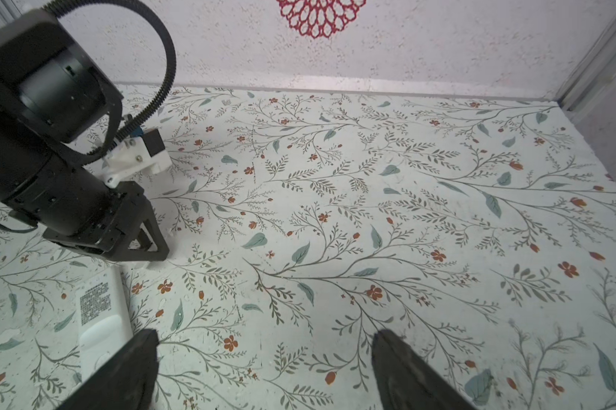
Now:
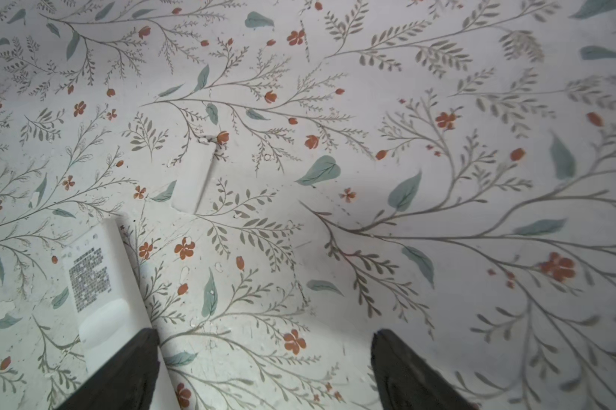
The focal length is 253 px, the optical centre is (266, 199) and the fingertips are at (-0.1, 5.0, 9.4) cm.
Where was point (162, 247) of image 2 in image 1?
[149, 286]
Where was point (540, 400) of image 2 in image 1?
[366, 366]
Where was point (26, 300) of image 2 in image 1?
[32, 326]
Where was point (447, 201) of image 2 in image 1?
[322, 258]
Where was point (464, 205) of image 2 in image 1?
[330, 261]
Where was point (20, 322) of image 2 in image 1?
[22, 343]
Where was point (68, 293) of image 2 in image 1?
[73, 316]
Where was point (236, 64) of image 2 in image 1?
[213, 181]
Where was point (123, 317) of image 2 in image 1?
[116, 326]
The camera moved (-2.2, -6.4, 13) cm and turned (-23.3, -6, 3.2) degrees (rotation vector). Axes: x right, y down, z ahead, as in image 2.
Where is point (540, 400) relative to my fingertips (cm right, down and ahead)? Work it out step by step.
Match in image 1: (366, 366)
Lens distortion: small
With the camera's turn undone = (366, 366) rotated by (23.3, 6, -3.2) degrees = (386, 243)
Disparity in y = 243 − 400 = -157 px
Pixels from centre = 243 − 199 = 44 px
Depth = (focal length × move down − pixels from centre × move ahead) / disparity = (253 × (-6.4) − 44 × 13) / (-157) = (-1619.2 − 572) / (-157) = -2191.2 / (-157) = 14.0 cm
Right of the camera ≈ 15.2 cm
Down from the camera ≈ 10.5 cm
Offset = (right, down, depth) − fingertips = (15.2, 10.5, 14.0) − (-0.1, 5.0, 9.4) = (15.3, 5.5, 4.6) cm
Between the fingers? no
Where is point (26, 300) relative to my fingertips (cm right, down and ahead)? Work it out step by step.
Match in image 1: (32, 326)
Lens distortion: small
With the camera's turn undone = (32, 326) rotated by (23.3, 6, -3.2) degrees = (101, 218)
Disparity in y = 218 − 300 = -82 px
Pixels from centre = 218 − 199 = 19 px
Depth = (focal length × move down − pixels from centre × move ahead) / disparity = (253 × (-6.4) − 19 × 13) / (-82) = (-1619.2 − 247) / (-82) = -1866.2 / (-82) = 22.8 cm
Right of the camera ≈ -21.7 cm
Down from the camera ≈ 8.6 cm
Offset = (right, down, depth) − fingertips = (-21.7, 8.6, 22.8) − (-0.1, 5.0, 9.4) = (-21.6, 3.6, 13.4) cm
Between the fingers? no
